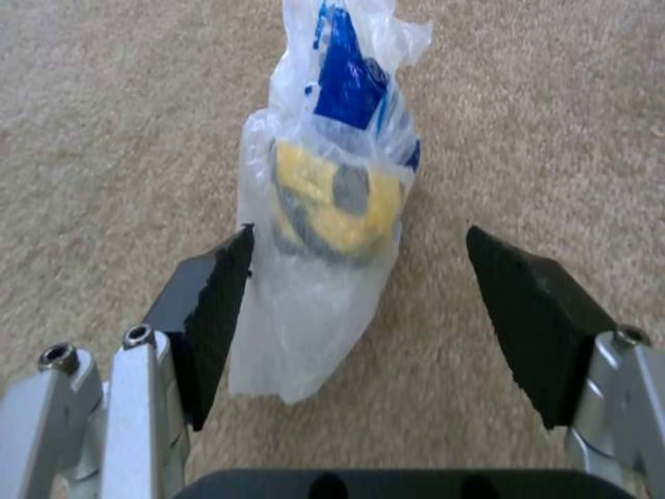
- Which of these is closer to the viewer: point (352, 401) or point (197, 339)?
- point (197, 339)
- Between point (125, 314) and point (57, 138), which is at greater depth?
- point (57, 138)
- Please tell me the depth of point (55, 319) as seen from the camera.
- 16.5 centimetres
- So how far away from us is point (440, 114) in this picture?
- 20.6 centimetres
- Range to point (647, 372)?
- 6.9 centimetres
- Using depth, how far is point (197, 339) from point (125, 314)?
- 10.2 centimetres
